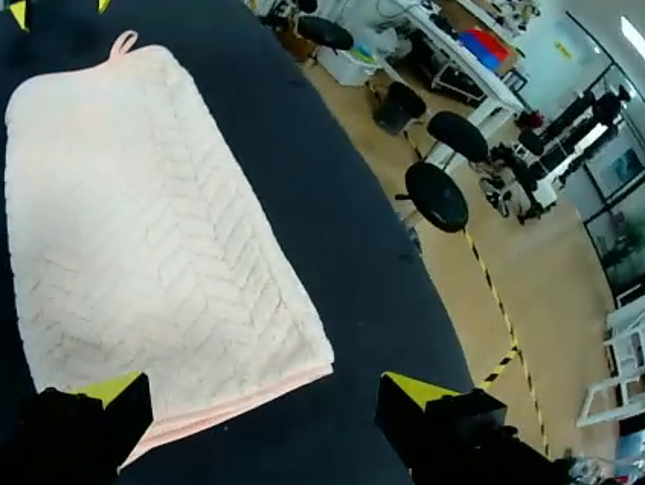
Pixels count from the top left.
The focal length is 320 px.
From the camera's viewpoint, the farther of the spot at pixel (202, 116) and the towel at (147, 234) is the spot at pixel (202, 116).
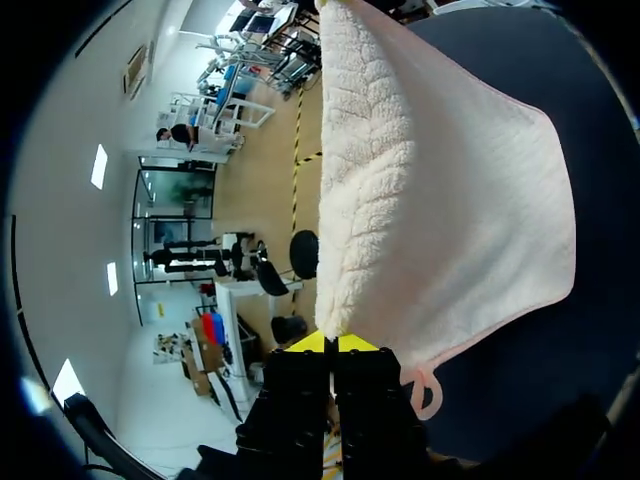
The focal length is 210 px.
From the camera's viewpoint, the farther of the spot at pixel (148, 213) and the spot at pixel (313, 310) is the spot at pixel (148, 213).
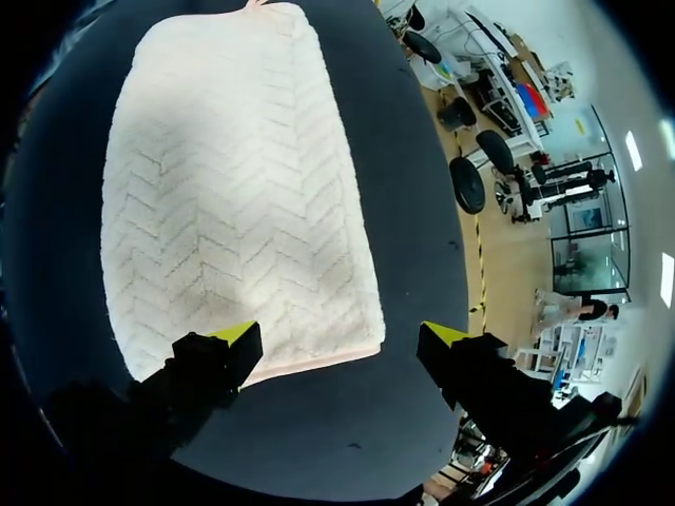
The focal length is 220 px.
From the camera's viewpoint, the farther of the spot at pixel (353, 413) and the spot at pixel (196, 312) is the spot at pixel (353, 413).
